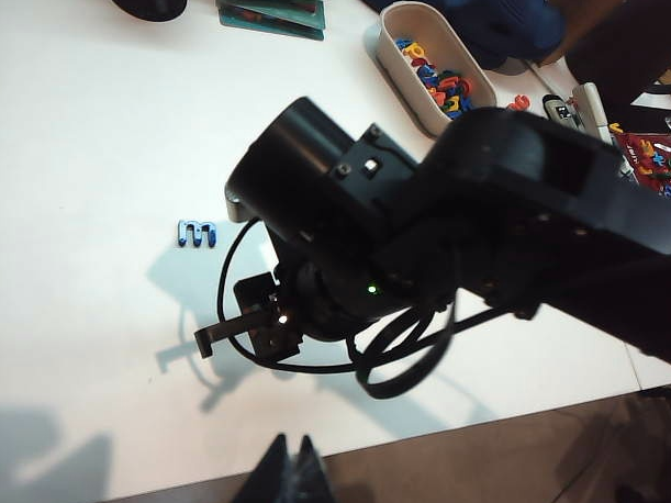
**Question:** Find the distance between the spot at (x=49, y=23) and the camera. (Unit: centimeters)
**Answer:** About 49.9 cm

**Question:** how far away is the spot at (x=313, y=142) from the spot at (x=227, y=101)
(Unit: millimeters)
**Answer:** About 365 mm

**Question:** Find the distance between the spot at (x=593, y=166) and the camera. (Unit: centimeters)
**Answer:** About 18.0 cm

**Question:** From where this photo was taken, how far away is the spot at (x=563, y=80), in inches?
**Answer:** About 32.1 in

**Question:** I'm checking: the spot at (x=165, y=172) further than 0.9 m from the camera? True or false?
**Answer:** False

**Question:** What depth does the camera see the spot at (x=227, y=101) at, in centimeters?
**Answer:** About 54.6 cm

